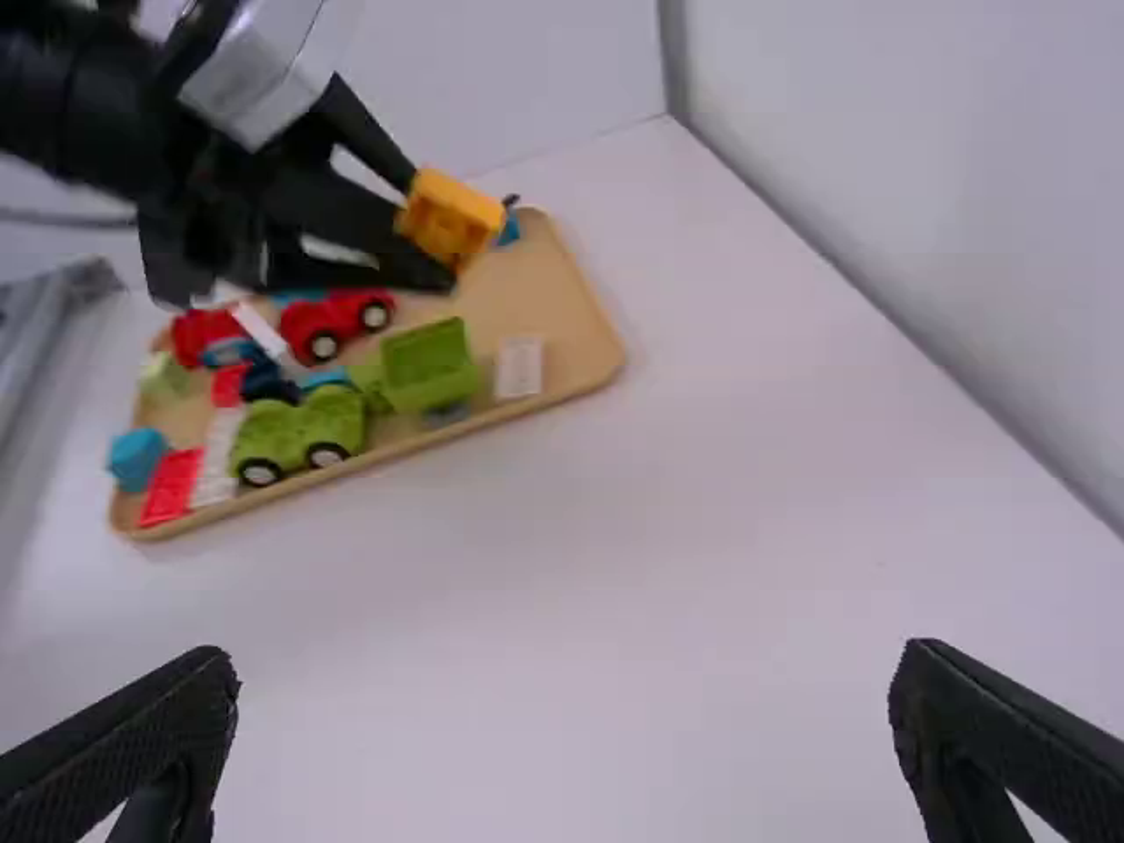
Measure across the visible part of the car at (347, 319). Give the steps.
Physical size ≈ 9.4 cm
Edge pixels: (285, 340), (396, 303)
Apparent size = √((396 - 285)² + (340 - 303)²) = 117 px
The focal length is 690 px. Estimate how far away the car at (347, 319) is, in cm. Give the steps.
Depth = focal length · physical size / apparent size = 690 · 9.4 / 117 = 55.4 cm
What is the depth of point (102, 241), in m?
0.702
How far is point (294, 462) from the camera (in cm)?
46.7
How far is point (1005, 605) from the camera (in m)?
0.330
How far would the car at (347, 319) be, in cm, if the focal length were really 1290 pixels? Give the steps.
Depth = focal length · physical size / apparent size = 1290 · 9.4 / 117 = 103.6 cm
